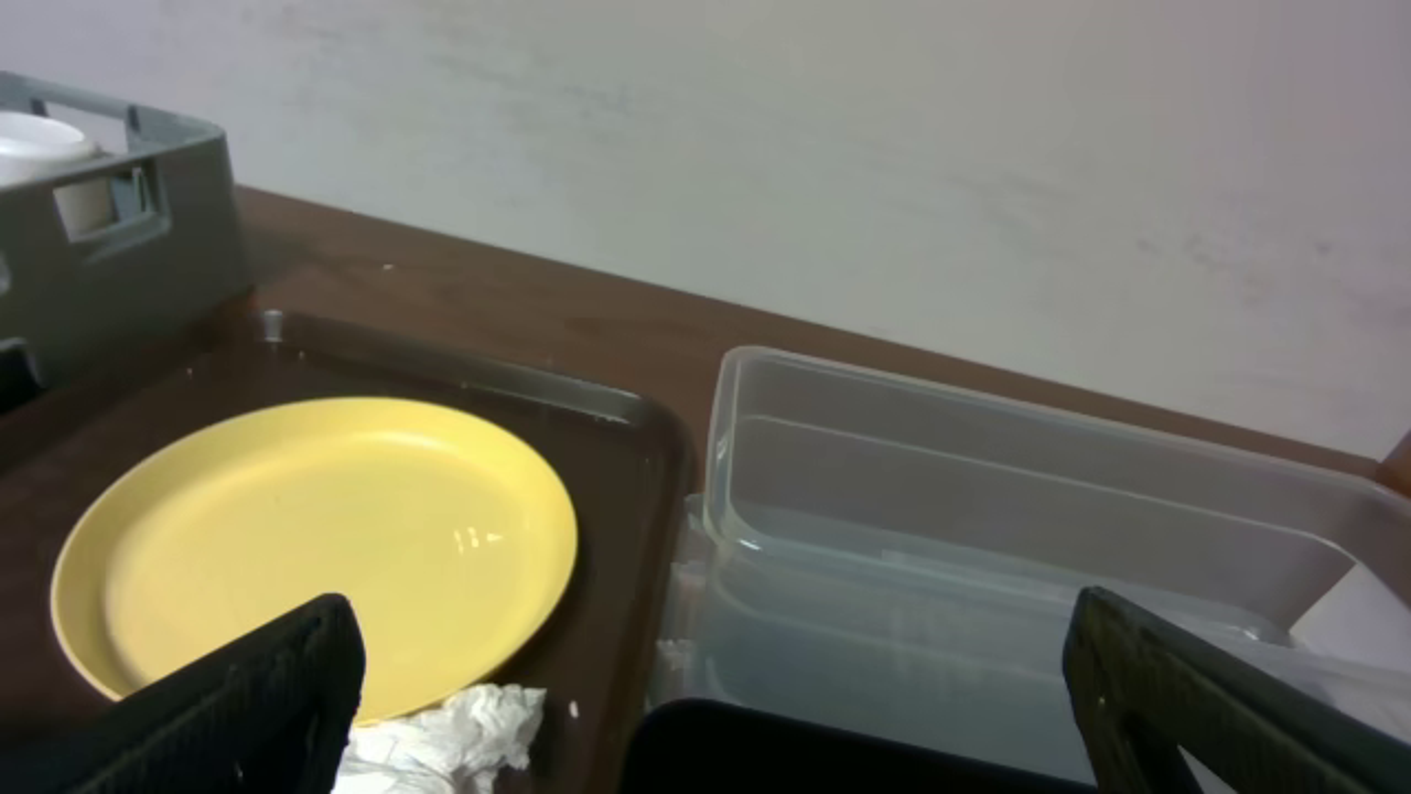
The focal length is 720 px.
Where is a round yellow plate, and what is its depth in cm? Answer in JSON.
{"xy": [375, 499], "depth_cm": 32.4}
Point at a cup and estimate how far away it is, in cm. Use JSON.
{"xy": [47, 144], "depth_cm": 35.3}
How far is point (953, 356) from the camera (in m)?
0.613
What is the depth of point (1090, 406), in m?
0.582
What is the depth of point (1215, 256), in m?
0.546
